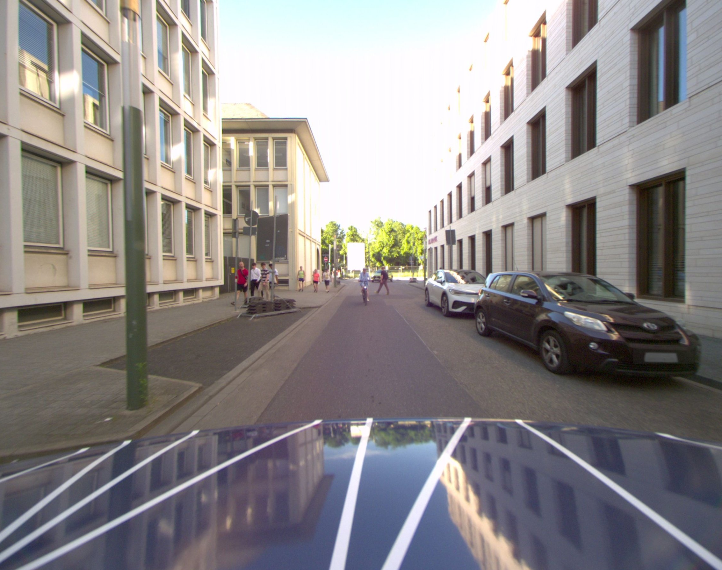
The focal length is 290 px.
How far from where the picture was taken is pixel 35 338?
638 centimetres

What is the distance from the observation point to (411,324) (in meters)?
8.78

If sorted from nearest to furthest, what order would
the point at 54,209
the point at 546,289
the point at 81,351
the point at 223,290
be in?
the point at 546,289, the point at 81,351, the point at 54,209, the point at 223,290

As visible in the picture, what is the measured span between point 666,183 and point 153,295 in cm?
1443

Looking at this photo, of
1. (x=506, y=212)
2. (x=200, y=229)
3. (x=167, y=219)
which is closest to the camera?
(x=167, y=219)

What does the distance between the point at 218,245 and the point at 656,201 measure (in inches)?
612

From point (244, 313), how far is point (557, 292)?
968cm

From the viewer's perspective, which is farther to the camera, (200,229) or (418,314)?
(200,229)

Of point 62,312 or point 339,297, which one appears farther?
point 339,297

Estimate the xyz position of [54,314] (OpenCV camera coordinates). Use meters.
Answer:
(-6.95, 0.65, 6.91)

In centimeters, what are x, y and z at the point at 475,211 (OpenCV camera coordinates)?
(727, -461, 1774)

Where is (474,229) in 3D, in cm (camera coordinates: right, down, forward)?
(731, -356, 1817)

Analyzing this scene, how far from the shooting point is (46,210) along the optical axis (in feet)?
22.1

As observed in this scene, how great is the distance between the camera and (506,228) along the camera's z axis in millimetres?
14389

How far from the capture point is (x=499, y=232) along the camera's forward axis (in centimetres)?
1473

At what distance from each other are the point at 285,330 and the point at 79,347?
422 cm

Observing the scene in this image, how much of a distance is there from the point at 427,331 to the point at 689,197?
635 cm

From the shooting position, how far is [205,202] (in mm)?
12869

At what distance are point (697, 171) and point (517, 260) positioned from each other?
7.37 m

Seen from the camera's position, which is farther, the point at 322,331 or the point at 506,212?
the point at 506,212

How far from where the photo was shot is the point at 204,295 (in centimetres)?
1271

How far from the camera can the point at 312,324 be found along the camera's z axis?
9470mm

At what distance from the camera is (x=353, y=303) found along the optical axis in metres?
14.7
